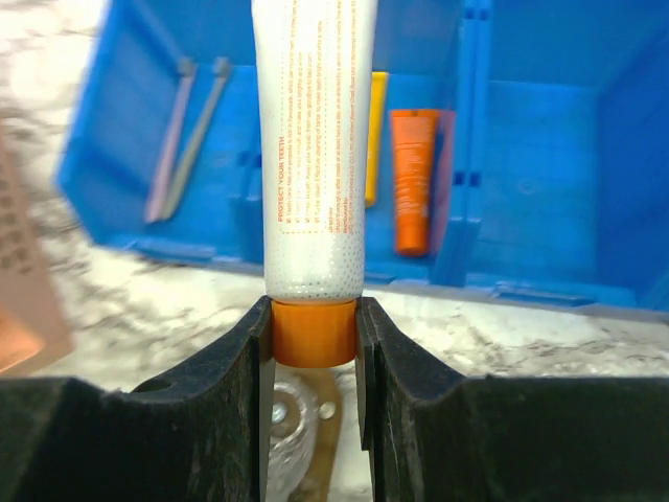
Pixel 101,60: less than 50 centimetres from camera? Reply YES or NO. YES.
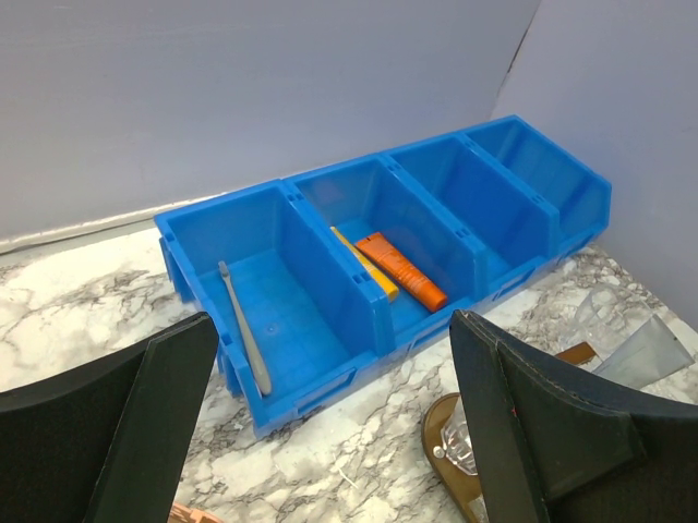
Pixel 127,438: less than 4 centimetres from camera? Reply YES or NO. NO.
